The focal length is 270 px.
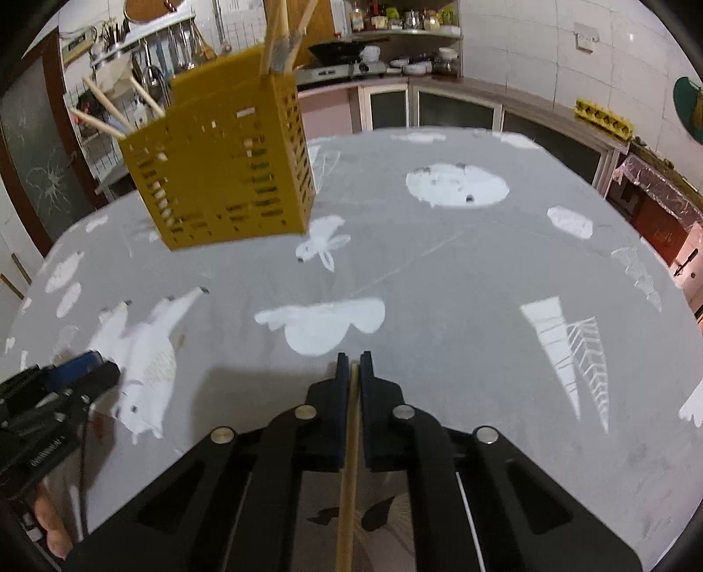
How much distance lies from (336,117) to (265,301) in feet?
4.096

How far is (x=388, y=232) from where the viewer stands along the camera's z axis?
0.206m

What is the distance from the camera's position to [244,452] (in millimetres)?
66

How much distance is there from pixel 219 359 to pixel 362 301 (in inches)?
3.79

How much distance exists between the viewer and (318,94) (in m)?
0.974

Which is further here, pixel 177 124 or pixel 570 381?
pixel 177 124

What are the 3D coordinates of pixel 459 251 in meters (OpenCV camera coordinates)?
(0.078, -0.027, 0.186)

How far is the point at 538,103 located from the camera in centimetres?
73.1

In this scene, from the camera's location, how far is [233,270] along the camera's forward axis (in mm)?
199

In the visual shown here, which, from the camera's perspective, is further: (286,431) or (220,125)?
(220,125)

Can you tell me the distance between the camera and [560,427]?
0.315 ft

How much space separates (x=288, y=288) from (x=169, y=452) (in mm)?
133

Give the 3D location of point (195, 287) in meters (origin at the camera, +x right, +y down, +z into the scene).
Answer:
(-0.125, -0.001, 0.190)

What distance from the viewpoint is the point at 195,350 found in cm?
15.2

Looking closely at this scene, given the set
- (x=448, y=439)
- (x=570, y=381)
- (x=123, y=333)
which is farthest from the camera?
(x=123, y=333)

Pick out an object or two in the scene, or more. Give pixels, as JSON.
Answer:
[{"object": "tiled wall", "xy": [487, 51]}, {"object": "wooden chopstick", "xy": [349, 462]}]

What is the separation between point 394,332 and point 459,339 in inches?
1.48

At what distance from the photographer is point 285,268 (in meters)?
0.193
